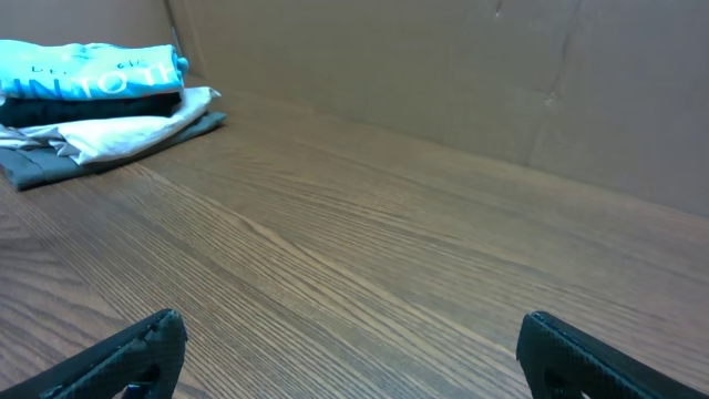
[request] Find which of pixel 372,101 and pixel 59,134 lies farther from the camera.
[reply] Pixel 372,101.
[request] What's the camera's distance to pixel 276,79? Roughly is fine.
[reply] 0.81 m.
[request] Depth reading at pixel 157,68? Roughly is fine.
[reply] 0.55 m.
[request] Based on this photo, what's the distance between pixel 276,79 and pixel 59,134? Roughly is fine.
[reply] 0.44 m.
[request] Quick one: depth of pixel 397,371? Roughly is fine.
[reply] 0.27 m.
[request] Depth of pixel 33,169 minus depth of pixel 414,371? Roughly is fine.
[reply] 0.19 m.
